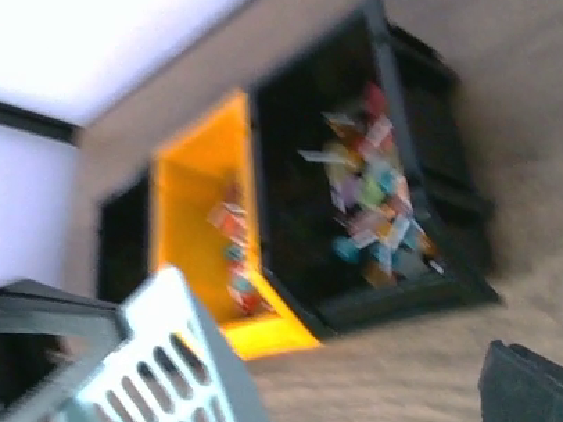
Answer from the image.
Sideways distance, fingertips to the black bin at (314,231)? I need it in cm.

5.7 to the right

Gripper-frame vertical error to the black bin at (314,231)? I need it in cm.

11.5 down

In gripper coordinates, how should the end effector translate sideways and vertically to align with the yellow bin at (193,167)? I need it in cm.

3.3 to the left and 12.1 down

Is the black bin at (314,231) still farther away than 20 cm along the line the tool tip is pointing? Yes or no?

Yes

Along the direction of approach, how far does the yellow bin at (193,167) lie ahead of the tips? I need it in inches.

14.6

